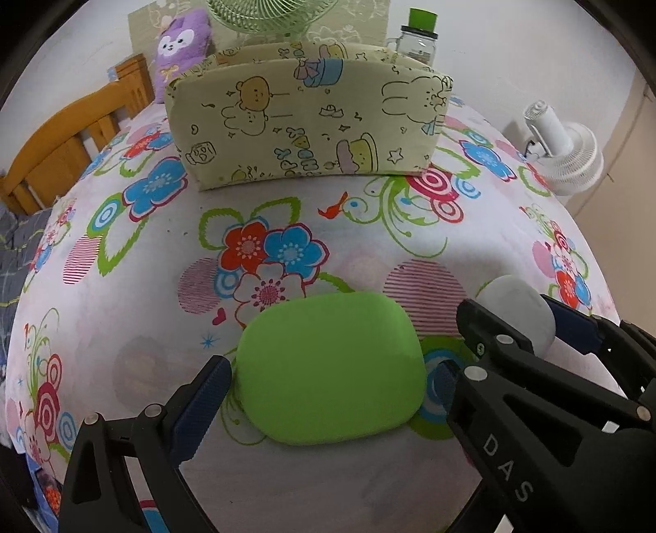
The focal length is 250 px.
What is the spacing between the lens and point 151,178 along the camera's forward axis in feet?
0.633

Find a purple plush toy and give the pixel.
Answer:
(182, 44)

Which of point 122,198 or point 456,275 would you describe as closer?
point 456,275

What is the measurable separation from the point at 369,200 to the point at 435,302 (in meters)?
0.089

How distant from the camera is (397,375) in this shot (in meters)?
0.107

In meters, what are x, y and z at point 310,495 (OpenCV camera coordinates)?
(-0.009, 0.098, 0.088)

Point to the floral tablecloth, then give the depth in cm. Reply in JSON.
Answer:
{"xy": [369, 229], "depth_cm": 16.5}

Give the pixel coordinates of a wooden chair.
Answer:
(61, 139)

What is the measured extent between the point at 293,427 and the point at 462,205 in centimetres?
20.4

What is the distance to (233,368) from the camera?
117mm

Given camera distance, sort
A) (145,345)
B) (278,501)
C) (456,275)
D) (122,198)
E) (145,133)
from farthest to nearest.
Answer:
(145,133)
(122,198)
(456,275)
(145,345)
(278,501)

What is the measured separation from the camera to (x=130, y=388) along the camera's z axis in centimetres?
10.3

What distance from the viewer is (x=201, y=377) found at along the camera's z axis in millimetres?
84

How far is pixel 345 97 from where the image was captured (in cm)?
12.5

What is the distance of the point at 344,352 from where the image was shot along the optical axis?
4.41 inches

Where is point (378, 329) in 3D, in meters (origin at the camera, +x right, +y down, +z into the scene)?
(0.023, 0.020, 0.119)

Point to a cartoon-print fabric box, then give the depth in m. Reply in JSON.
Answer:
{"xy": [308, 122], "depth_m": 0.139}

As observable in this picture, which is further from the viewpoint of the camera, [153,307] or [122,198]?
[122,198]

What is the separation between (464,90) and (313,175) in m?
0.645

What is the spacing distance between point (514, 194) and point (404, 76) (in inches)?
7.25

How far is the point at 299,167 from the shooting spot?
0.569ft

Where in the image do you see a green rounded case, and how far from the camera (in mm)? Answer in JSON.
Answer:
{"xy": [332, 369], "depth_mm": 108}
